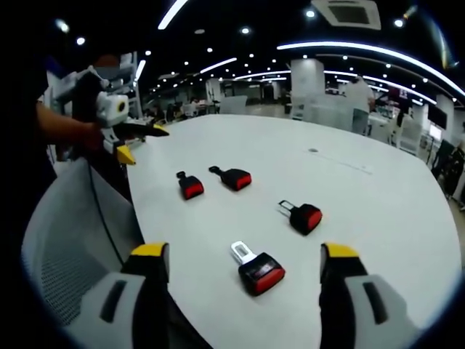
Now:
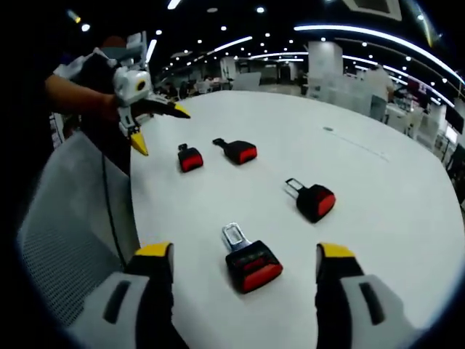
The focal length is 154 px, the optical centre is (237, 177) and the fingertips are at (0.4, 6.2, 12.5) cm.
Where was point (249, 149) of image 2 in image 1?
[244, 176]
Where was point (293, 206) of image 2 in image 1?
[287, 223]
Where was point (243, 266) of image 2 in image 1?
[253, 273]
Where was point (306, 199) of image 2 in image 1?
[298, 217]
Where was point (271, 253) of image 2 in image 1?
[275, 260]
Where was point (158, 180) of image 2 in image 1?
[163, 207]
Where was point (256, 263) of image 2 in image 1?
[264, 269]
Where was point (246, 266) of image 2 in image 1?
[256, 273]
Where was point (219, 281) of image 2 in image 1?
[232, 288]
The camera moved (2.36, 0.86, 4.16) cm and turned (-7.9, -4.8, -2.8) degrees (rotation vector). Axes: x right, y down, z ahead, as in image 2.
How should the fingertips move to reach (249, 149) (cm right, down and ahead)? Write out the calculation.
Match in image 1: (244, 176)
Lens distortion: small
Without the rotation = (244, 176) rotated by (7.9, 4.8, 2.8) degrees = (258, 155)
Parallax in x = 258 − 249 = 9 px, too small to triangulate
Depth by eye ≈ 31.5 cm
Right of the camera ≈ 2.4 cm
Down from the camera ≈ -5.9 cm
From the fingertips = (right, down, depth) − fingertips = (2.4, -5.9, 31.5) − (0.4, 6.2, 12.5) = (2.0, -12.1, 19.0) cm
Would closing now pinch that exact spot? no
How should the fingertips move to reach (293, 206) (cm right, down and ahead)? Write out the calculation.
Match in image 1: (287, 223)
Lens distortion: small
Without the rotation = (287, 223) rotated by (7.9, 4.8, 2.8) degrees = (298, 204)
Parallax in x = 298 − 293 = 5 px, too small to triangulate
Depth by eye ≈ 22.3 cm
Right of the camera ≈ 8.6 cm
Down from the camera ≈ 4.4 cm
From the fingertips = (right, down, depth) − fingertips = (8.6, 4.4, 22.3) − (0.4, 6.2, 12.5) = (8.2, -1.8, 9.8) cm
Would closing now pinch that exact spot? no
